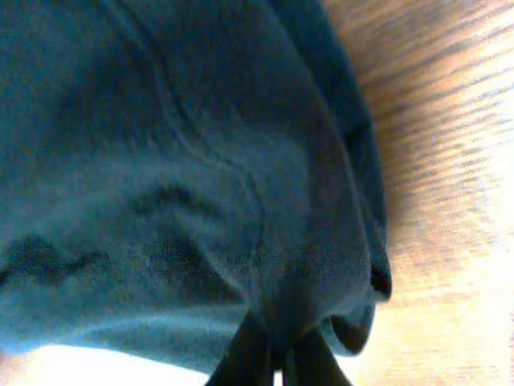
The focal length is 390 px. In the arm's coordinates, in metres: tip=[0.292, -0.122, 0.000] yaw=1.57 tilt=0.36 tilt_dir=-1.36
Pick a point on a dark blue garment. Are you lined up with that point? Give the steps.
Dark blue garment: pixel (145, 214)
Where the gripper would land: (289, 293)
Offset right in the picture ≈ -0.043 m
Offset up in the picture ≈ 0.015 m
Picture right, in the arm's axes = (cos(yaw), sin(yaw)) = (cos(1.57), sin(1.57)) = (0.001, 1.000)
Picture up, in the arm's axes = (-sin(yaw), cos(yaw)) = (-1.000, 0.001)
Move = offset right × picture right + offset up × picture up = -0.043 × (0.001, 1.000) + 0.015 × (-1.000, 0.001) = (-0.015, -0.043) m
Target = tip + move = (0.292, -0.122) + (-0.015, -0.043) = (0.277, -0.165) m
Length of the move = √((-0.015)² + (-0.043)²) = 0.046 m
Lined up (within 0.02 m)? 0.046 ≥ 0.02, so no
